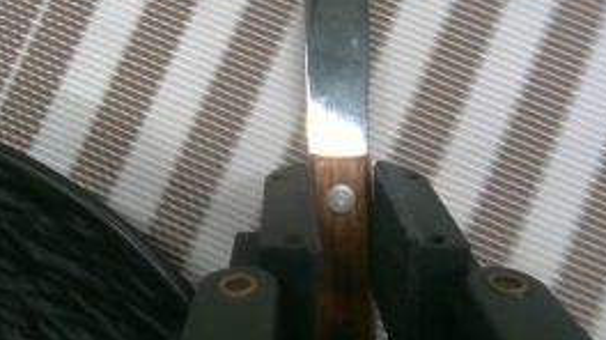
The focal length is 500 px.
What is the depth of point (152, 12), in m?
0.121
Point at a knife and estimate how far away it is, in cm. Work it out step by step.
Pixel: (340, 74)
Edge pixels: (312, 177), (367, 176)
Span in the image = √((367 − 312)² + (177 − 176)²) = 55 px
True span ≈ 1.0 cm
Distance from the camera = focal length × true span / span in the image = 500 × 1.0 / 55 = 9.1 cm
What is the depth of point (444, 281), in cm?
7.4
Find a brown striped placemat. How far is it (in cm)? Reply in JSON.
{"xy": [81, 28], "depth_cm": 12.2}
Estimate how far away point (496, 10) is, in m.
0.119
